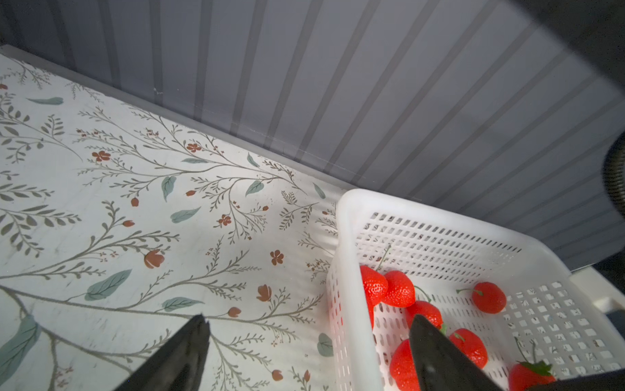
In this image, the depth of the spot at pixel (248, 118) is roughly 35 centimeters.
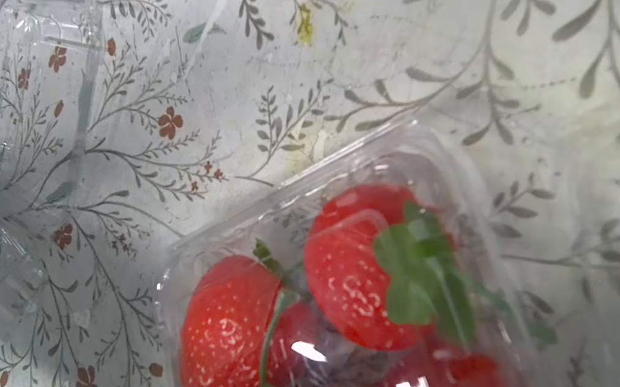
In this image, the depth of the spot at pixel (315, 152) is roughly 15 centimeters.
